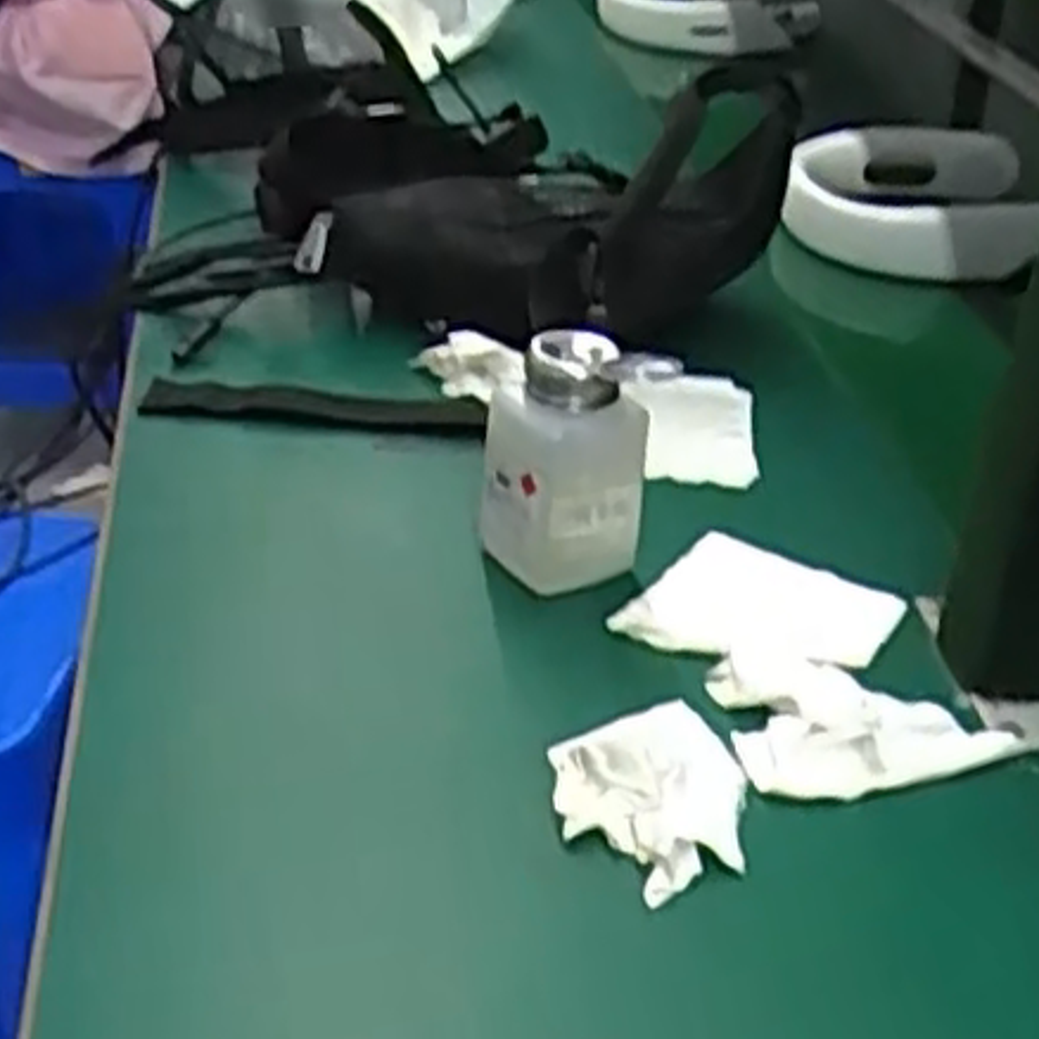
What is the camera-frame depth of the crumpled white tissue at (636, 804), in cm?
53.2
